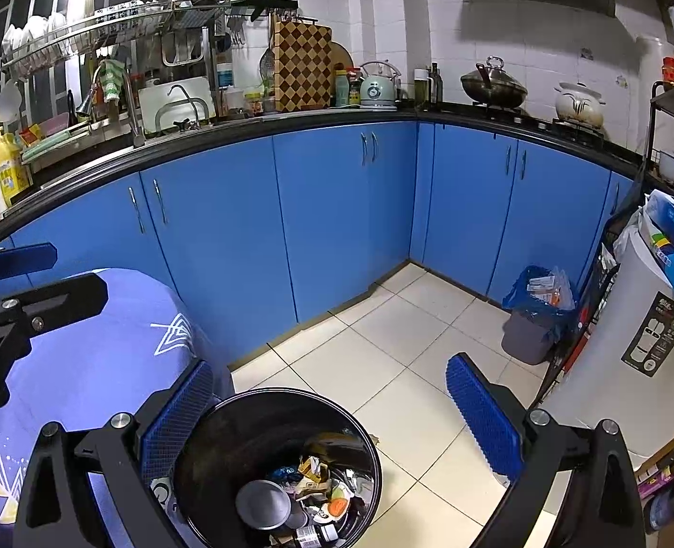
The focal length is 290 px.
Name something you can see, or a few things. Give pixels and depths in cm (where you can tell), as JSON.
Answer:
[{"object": "black trash bin", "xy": [277, 480]}, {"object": "collected trash", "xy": [301, 499], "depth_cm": 34.6}]

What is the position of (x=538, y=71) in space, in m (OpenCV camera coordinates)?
(1.016, -1.013, 0.934)

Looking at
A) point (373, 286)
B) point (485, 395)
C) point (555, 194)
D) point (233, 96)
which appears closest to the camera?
point (485, 395)

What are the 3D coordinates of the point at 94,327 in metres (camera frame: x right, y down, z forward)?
(-0.349, 0.077, 0.310)

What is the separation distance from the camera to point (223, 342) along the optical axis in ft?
2.924

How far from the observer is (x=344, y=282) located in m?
1.178

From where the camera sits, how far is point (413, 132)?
1109mm

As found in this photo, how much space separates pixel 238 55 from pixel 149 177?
0.839 m

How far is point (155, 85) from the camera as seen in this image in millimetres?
800

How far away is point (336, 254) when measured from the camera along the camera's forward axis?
3.550 feet

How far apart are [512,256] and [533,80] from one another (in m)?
0.948

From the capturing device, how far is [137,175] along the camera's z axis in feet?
1.712

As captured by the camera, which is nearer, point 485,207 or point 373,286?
point 485,207

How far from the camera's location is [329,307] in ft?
3.878

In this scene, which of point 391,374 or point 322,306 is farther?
point 322,306

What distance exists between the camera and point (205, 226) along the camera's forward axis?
2.294 ft

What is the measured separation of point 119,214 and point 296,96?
903 mm

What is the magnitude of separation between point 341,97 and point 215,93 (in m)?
0.675
